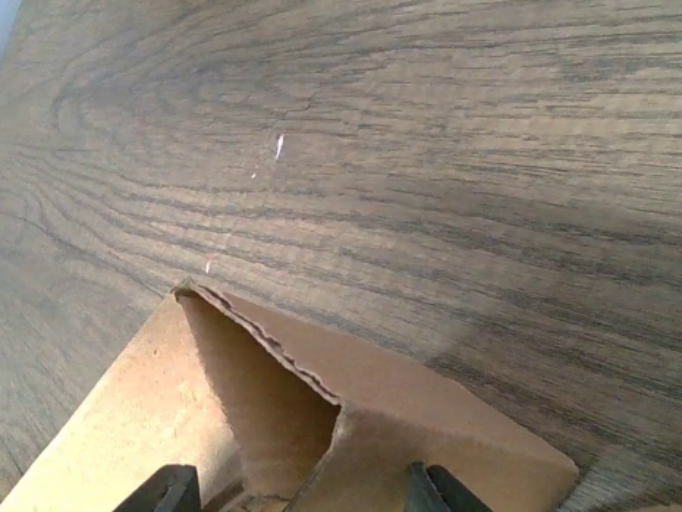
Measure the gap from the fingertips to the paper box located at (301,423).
Around 0.014 m to the paper box located at (301,423).
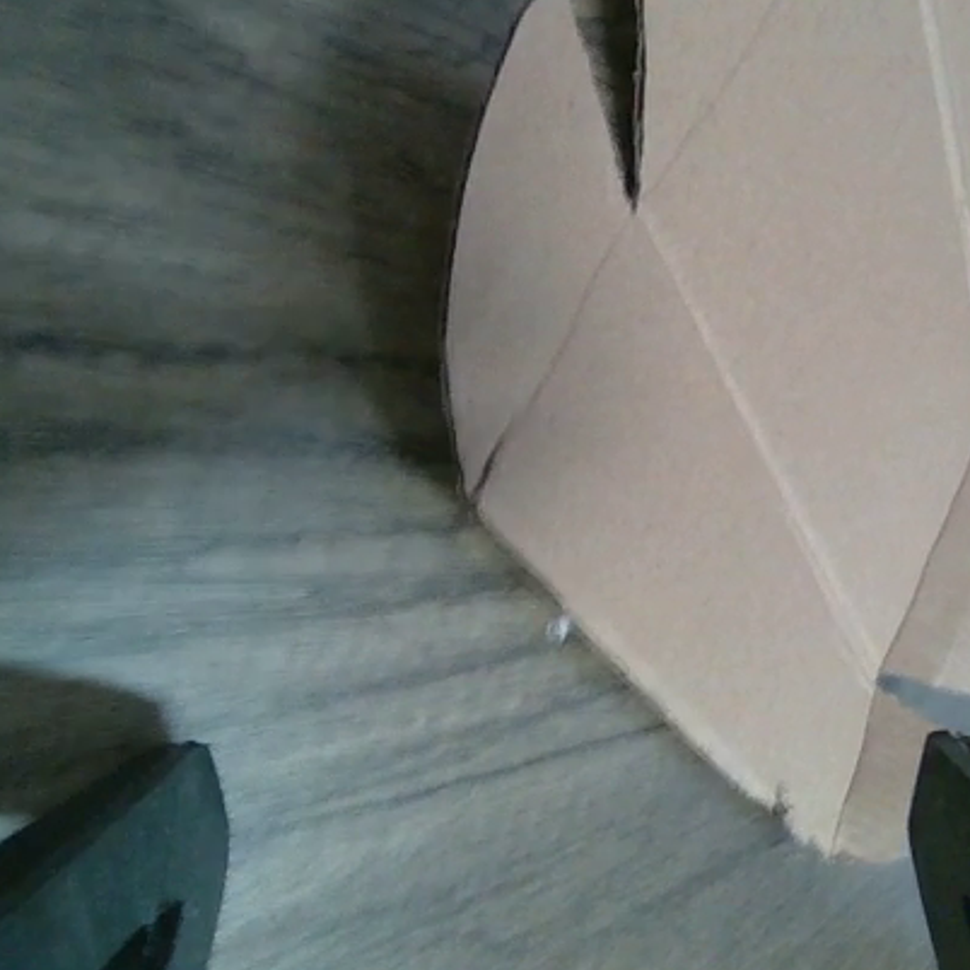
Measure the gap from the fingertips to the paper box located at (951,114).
Around 0.180 m to the paper box located at (951,114).
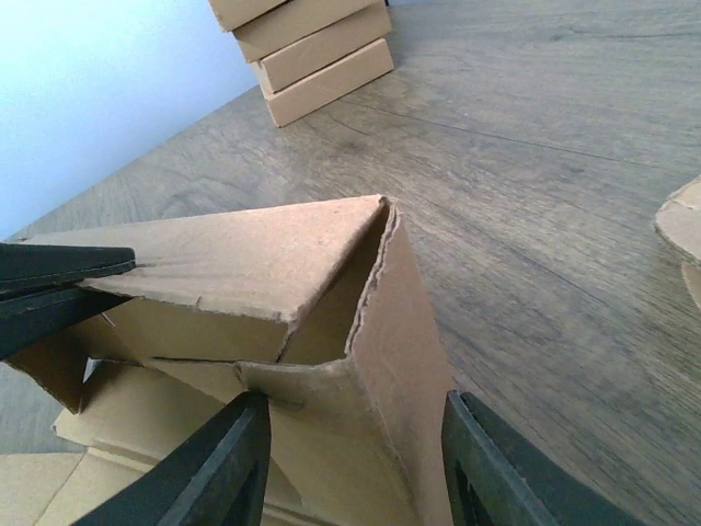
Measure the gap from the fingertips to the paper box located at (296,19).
Around 0.392 m to the paper box located at (296,19).
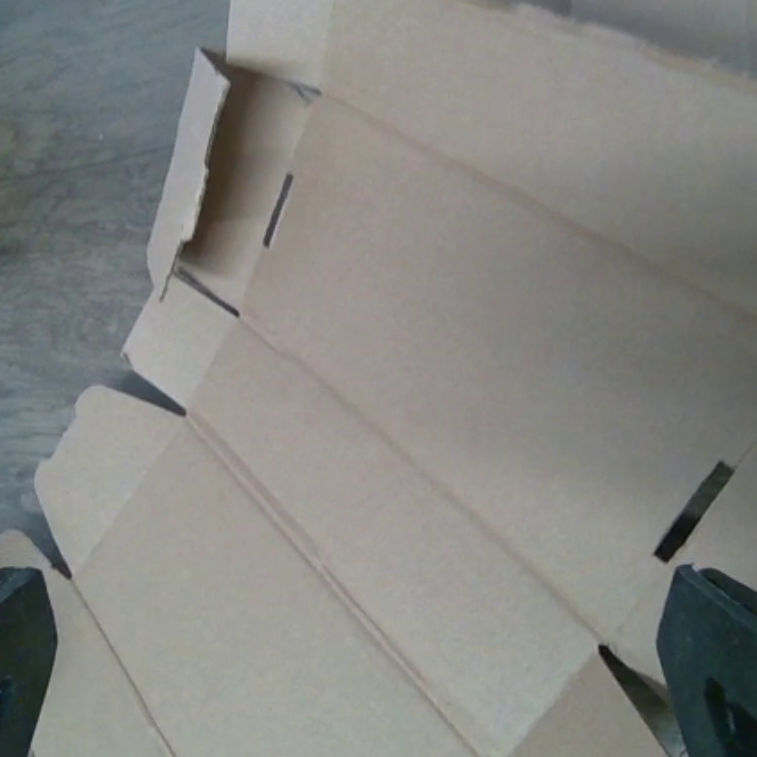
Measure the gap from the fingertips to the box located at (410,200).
Around 0.167 m to the box located at (410,200).
